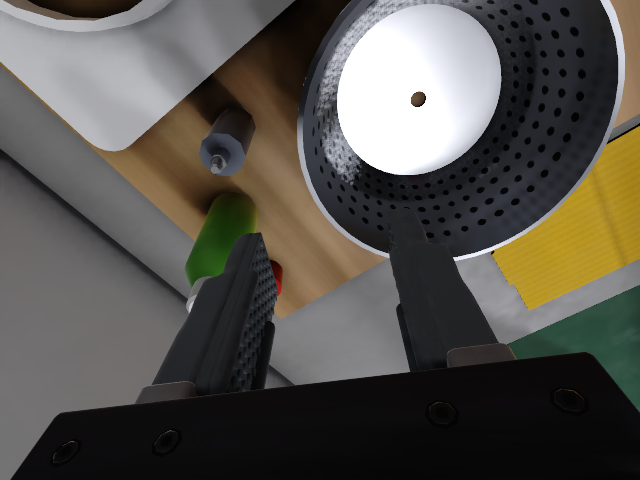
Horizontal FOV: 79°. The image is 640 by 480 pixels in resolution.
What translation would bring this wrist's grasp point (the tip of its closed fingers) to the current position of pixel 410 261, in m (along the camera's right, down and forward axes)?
(0.023, 0.001, -0.042)

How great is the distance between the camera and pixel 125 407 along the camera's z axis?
0.229 ft

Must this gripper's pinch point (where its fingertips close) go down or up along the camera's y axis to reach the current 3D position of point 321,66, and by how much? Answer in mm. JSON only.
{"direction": "up", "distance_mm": 93}

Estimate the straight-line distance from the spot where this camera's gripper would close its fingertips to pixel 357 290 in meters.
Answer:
0.240

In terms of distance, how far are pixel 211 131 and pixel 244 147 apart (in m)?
0.022

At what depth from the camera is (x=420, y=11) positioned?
24.5cm

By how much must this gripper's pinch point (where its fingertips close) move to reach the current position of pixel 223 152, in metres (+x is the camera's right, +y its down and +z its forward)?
(-0.060, -0.056, 0.072)

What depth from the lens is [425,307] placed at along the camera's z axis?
9.3cm

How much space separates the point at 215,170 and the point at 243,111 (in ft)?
0.259

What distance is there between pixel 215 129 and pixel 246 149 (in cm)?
2.2

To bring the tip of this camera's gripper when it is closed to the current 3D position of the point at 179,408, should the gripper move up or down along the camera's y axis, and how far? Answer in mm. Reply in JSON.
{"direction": "down", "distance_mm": 25}

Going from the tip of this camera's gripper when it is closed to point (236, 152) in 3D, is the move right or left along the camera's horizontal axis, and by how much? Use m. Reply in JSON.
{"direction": "left", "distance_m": 0.054}

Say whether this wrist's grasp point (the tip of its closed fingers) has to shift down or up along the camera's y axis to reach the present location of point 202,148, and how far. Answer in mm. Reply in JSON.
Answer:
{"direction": "up", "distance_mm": 60}

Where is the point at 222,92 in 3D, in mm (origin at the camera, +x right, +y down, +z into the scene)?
(-69, -104, 271)

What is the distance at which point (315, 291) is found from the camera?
373 millimetres

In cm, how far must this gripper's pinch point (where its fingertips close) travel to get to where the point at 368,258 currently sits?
20.5

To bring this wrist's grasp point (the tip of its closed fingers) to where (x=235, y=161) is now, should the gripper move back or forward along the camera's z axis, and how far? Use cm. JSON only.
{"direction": "forward", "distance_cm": 8.3}

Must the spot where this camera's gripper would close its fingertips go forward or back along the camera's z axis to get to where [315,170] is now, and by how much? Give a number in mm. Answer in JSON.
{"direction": "forward", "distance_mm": 73}

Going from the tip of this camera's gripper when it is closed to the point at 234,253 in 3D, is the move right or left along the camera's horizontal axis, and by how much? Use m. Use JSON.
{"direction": "left", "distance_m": 0.034}

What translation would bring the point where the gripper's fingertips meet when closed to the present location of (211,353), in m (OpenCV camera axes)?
(-0.030, 0.023, -0.060)
